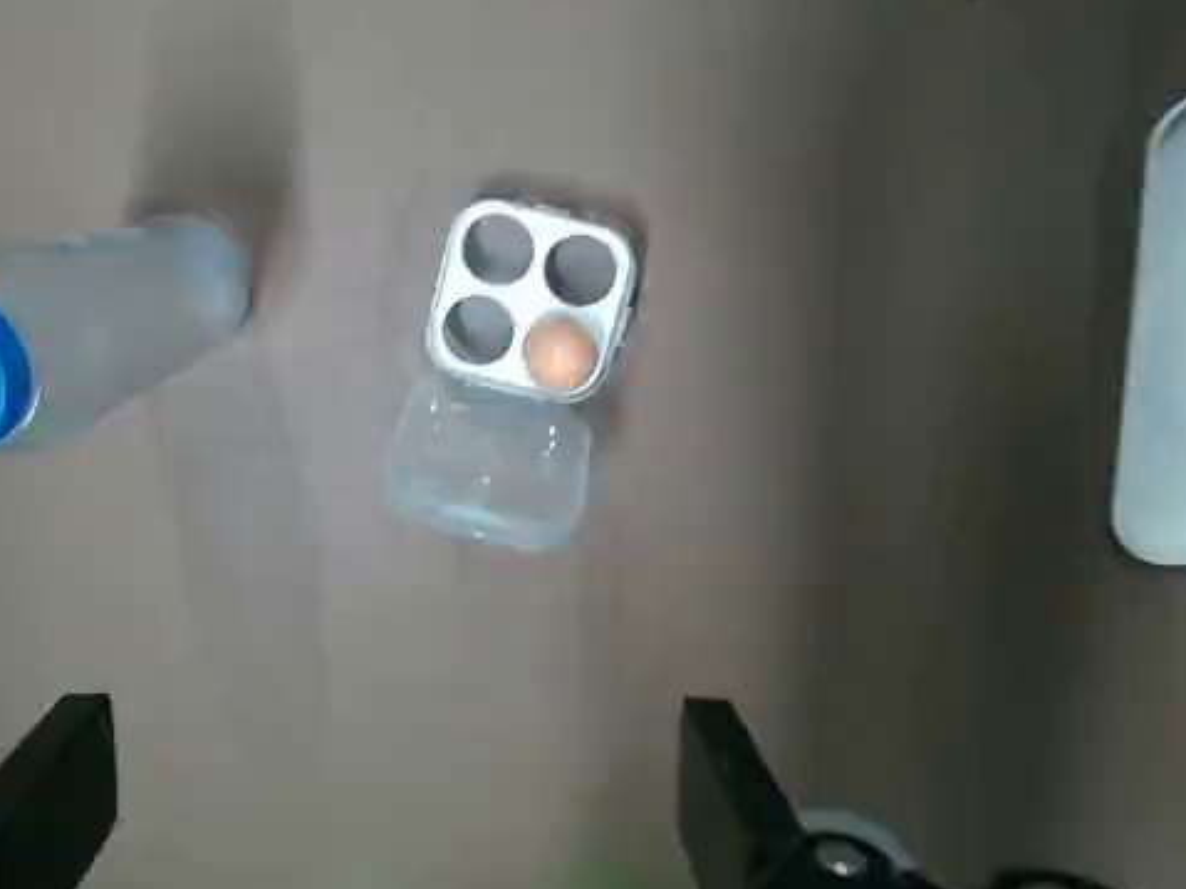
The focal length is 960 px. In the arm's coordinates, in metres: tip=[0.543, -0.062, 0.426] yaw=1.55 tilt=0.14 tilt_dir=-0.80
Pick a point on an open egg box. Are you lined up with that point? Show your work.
Open egg box: pixel (526, 303)
Spot straight below the gripper: (519, 333)
Offset right in the image ≈ 0.004 m
Offset up in the image ≈ 0.017 m
Image right, in the arm's axes = (cos(yaw), sin(yaw)) = (cos(1.55), sin(1.55)) = (0.021, 1.000)
Image up, in the arm's axes = (-sin(yaw), cos(yaw)) = (-1.000, 0.021)
Move = offset right * image right + offset up * image up = 0.004 * (0.021, 1.000) + 0.017 * (-1.000, 0.021) = (-0.017, 0.004) m
Target = tip + move = (0.543, -0.062) + (-0.017, 0.004) = (0.526, -0.058) m
Length of the move = sqrt((-0.017)^2 + 0.004^2) = 0.017 m
Lined up (within 0.02 m)? 0.017 < 0.02, so yes
